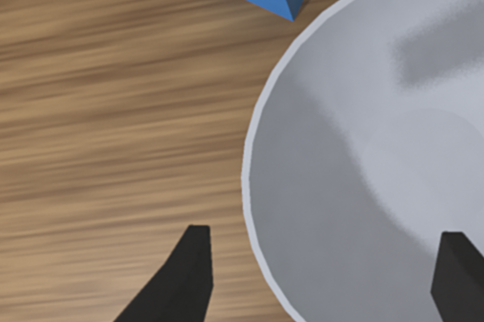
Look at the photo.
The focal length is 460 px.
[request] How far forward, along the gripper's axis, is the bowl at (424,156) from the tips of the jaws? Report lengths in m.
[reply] About 0.104 m
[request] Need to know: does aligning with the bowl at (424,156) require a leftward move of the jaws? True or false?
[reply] False
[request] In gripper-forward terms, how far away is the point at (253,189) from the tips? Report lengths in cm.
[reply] About 5.5 cm
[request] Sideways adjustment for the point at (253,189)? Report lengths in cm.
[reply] 2.5 cm to the left
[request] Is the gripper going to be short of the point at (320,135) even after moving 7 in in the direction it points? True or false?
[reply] False
